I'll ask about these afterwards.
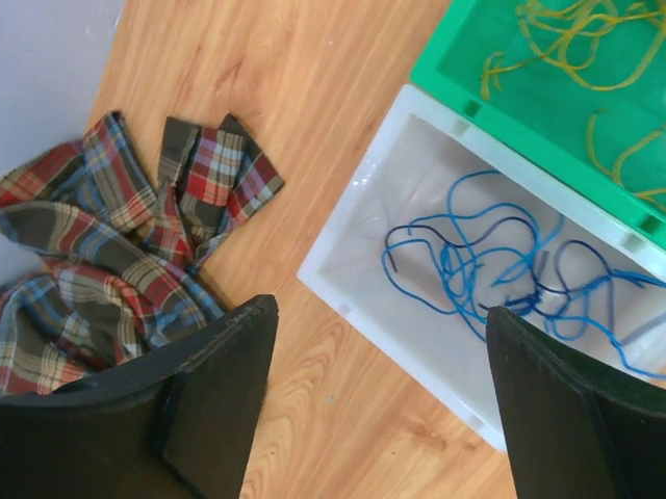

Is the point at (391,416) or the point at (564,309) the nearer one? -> The point at (564,309)
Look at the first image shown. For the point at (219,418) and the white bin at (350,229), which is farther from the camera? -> The white bin at (350,229)
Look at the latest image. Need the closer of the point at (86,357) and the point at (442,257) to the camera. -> The point at (442,257)
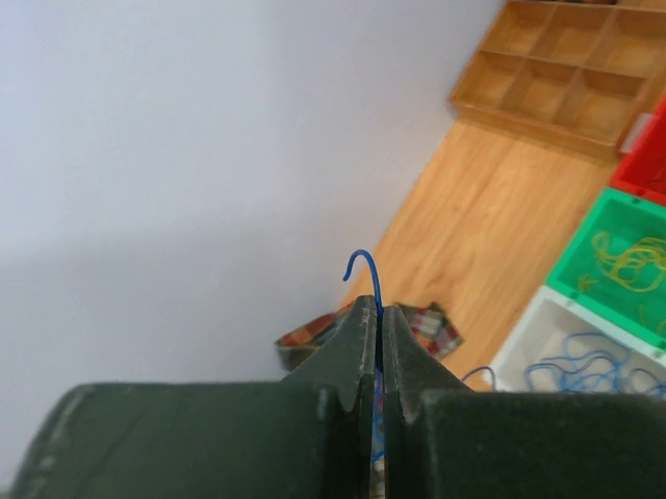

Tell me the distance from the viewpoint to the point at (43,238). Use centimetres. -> Approximately 47.6 centimetres
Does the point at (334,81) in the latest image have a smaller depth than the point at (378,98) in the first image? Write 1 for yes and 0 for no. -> 0
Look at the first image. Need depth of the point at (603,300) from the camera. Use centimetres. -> Approximately 24.1 centimetres
